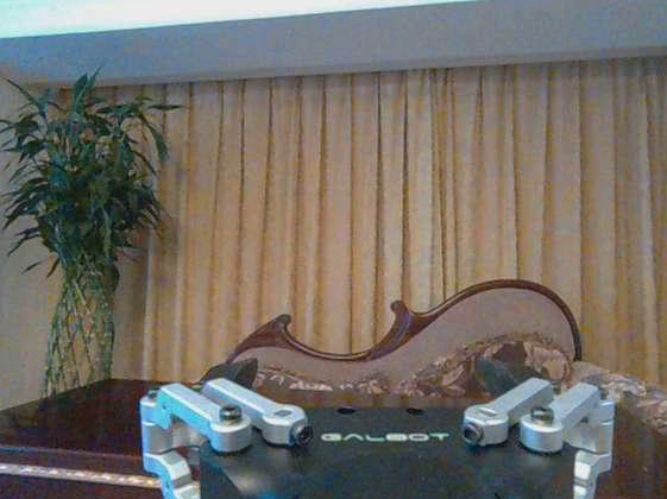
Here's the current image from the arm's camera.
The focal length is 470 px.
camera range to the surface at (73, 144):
2.4 m.
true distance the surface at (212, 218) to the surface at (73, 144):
0.9 m.
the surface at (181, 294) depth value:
3.0 m.
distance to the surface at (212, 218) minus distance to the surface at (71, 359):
0.6 m.
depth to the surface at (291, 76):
3.0 m.
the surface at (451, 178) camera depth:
2.7 m.
